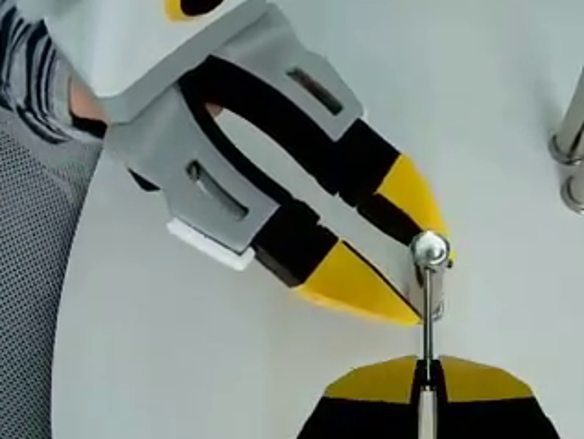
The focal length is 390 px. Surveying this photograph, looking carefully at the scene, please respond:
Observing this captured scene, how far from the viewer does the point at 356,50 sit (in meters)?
0.291

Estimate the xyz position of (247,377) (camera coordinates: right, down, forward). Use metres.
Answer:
(-0.025, 0.076, 0.179)

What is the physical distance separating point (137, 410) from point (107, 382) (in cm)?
2.7

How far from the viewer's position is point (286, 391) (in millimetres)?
171

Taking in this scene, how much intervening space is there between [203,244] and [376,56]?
8.80 inches

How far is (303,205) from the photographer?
134 millimetres

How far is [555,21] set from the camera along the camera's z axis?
0.269 m

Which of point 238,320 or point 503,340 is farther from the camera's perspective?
point 238,320

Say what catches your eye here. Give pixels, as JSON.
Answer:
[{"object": "thin cotter pin", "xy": [432, 312]}]

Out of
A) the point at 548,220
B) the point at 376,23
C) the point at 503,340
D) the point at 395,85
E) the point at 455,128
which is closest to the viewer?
the point at 503,340

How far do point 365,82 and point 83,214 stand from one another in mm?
234

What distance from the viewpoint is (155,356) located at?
0.642ft

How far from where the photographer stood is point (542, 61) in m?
0.243

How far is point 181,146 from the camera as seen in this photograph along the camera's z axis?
5.05 inches

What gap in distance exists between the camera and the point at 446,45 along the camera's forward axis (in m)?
0.274

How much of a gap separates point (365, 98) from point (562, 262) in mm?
168

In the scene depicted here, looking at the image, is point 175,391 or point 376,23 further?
point 376,23

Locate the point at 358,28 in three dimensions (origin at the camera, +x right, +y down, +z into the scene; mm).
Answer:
(51, -166, 309)
